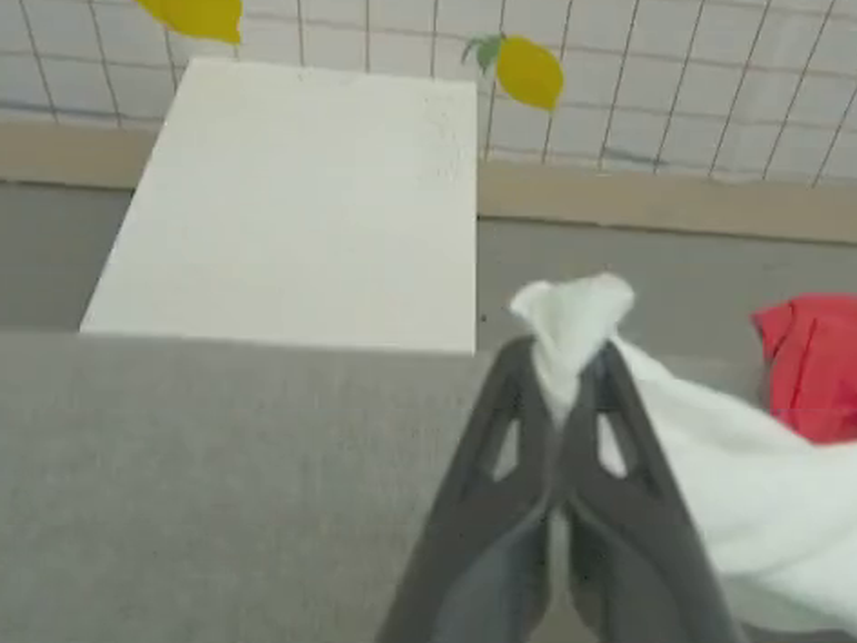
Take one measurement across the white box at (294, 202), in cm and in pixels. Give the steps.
Actual span ~ 22.4 cm
Opposite edges: (135, 193), (476, 213)
Span in the image = sqrt((476 - 135)**2 + (213 - 193)**2) = 342 px
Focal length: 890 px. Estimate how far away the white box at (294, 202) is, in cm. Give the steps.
Distance from the camera = focal length * actual span / span in the image = 890 * 22.4 / 342 = 58.3 cm
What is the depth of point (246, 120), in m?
0.646
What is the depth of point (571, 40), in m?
0.687
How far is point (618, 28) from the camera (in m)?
0.682
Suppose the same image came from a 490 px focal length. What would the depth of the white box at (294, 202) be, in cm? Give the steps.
Distance from the camera = focal length * actual span / span in the image = 490 * 22.4 / 342 = 32.1 cm
